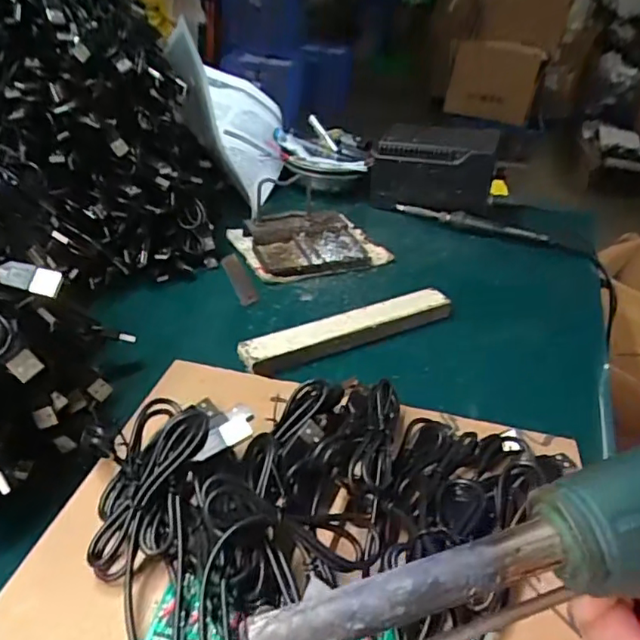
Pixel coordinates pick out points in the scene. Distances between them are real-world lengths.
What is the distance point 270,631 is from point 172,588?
122 millimetres

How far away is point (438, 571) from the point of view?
5.53 inches

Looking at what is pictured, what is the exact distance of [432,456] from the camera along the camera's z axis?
1.003 feet

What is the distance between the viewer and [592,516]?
141mm

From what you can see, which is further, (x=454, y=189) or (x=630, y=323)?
(x=630, y=323)

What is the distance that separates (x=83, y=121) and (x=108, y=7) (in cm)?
13.5

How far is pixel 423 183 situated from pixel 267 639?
624mm

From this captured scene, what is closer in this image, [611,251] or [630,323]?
[630,323]

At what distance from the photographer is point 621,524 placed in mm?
138

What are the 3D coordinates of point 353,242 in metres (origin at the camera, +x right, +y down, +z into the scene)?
(0.037, -0.086, 0.614)

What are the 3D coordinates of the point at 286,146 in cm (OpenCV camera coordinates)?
(-4.4, -22.7, 73.0)

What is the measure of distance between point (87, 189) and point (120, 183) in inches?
1.13

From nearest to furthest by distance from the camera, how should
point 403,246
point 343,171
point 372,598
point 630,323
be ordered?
point 372,598, point 403,246, point 343,171, point 630,323

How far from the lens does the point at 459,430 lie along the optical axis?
34.2cm

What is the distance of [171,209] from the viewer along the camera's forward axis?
1.784ft

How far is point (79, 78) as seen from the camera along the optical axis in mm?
461

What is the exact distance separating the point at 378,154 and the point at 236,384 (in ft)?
1.447

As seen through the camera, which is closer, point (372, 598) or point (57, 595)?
point (372, 598)

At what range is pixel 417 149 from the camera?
0.677 m

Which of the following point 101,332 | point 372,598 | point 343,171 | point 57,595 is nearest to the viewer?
point 372,598

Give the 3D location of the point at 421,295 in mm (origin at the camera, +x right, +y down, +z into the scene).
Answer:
(92, -23, 510)

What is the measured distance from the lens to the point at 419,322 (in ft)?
1.624

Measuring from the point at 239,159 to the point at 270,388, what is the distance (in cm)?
47.5
